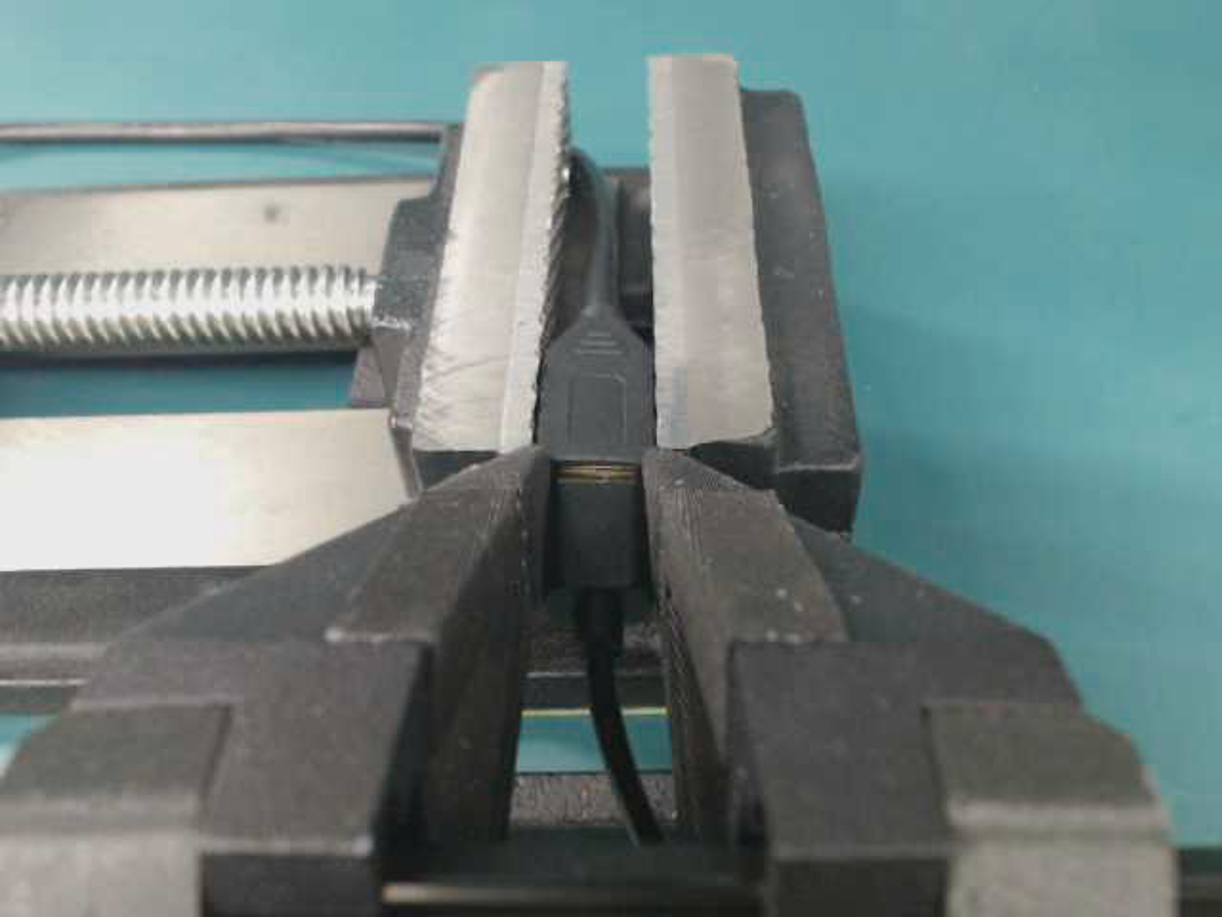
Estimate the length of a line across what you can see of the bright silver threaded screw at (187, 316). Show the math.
True span ~ 1.7 cm
Endpoints: (186, 269), (189, 353)
Span in the image = sqrt((189 - 186)**2 + (353 - 269)**2) = 84 px
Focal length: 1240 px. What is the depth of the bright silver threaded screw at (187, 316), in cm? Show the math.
Depth = focal length * true span / span in the image = 1240 * 1.7 / 84 = 25.1 cm
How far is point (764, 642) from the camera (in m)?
0.09
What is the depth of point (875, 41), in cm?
40.1
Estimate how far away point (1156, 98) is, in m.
0.37
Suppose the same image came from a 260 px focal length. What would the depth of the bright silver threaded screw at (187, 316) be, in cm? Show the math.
Depth = focal length * true span / span in the image = 260 * 1.7 / 84 = 5.3 cm
